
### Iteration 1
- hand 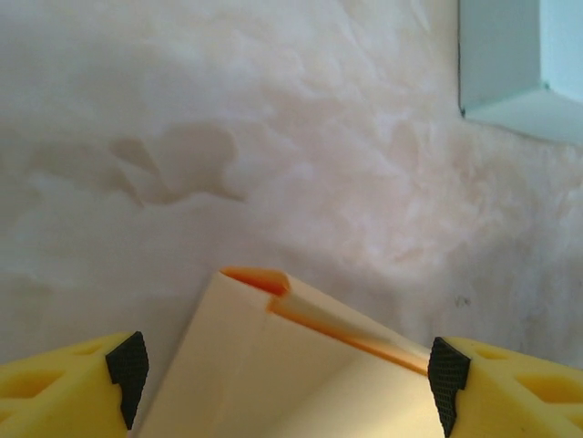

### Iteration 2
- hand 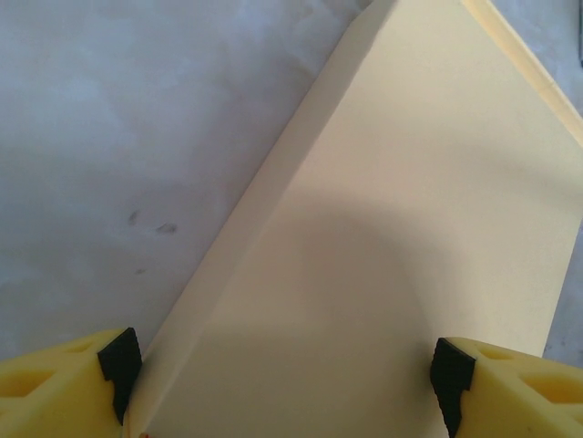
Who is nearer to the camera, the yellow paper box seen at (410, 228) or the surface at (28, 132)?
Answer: The surface at (28, 132).
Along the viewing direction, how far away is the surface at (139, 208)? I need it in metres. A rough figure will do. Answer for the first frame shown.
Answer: 0.11 metres.
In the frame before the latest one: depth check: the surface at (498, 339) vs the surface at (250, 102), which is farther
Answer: The surface at (498, 339).
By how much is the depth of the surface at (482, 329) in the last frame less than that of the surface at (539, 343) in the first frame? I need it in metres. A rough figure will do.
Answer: 0.12 metres.
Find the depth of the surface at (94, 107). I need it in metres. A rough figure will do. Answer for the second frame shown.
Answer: 0.10 metres.
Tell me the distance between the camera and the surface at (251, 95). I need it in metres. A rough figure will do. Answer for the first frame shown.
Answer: 0.13 metres.
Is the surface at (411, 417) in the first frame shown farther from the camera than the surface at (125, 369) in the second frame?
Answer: Yes.
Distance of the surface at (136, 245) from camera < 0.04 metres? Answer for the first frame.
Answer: No.
